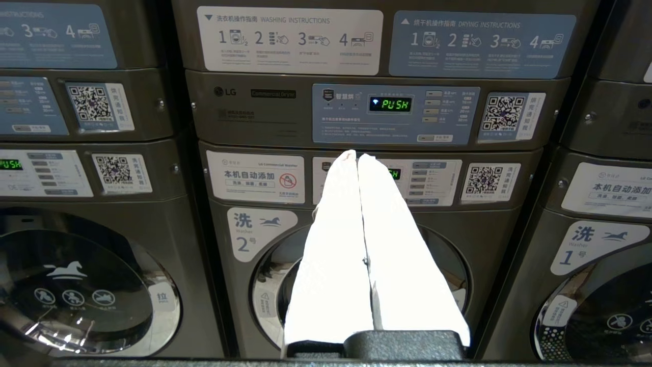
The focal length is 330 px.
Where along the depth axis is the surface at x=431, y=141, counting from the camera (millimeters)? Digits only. 595
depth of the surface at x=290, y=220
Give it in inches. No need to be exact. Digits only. 27
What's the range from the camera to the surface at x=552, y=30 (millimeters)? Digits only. 510
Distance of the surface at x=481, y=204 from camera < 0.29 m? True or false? False.
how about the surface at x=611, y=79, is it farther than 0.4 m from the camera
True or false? True.
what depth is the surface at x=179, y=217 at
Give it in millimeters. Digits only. 725
